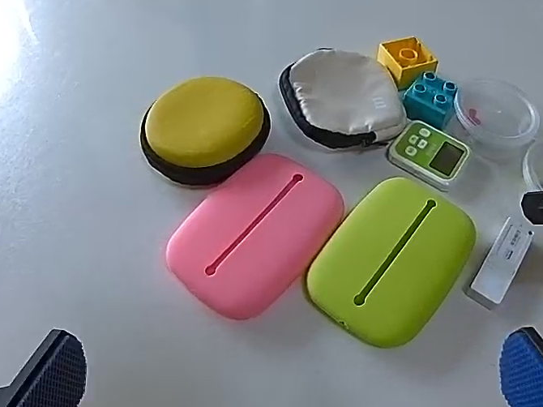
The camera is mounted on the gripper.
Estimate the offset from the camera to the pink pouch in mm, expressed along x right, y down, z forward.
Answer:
[-23, 21, 261]
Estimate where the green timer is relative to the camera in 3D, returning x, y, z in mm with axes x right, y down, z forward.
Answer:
[83, -30, 308]
